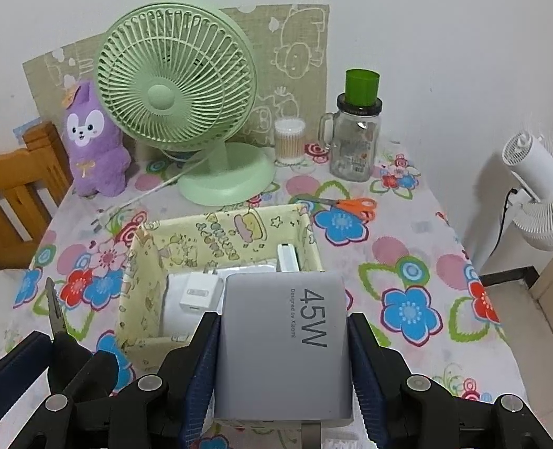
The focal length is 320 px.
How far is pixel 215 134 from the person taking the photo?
15.92 inches

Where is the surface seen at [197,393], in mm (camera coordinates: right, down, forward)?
(-22, 46, 78)

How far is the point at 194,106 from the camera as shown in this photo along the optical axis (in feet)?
1.15

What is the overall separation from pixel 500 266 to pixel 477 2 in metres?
1.06

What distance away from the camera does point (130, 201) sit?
21.02 inches

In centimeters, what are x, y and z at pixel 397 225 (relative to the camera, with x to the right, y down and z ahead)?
(18.0, 0.0, 46.2)

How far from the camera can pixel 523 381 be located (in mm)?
860

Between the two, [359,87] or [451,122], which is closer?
[359,87]

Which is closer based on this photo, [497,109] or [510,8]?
[510,8]

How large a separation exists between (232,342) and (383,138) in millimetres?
635

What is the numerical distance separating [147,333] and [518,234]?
1.22m

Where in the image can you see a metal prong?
(312, 445)

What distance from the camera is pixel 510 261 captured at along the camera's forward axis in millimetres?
1082

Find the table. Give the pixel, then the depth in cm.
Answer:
[439,342], 32.4 cm

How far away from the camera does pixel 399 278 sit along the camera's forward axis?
394mm

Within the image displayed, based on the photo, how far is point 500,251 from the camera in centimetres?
101.9

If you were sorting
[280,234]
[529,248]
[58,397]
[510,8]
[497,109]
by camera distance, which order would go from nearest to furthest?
[58,397] → [280,234] → [510,8] → [497,109] → [529,248]

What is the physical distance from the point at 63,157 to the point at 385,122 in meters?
0.69

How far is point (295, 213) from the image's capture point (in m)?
0.36
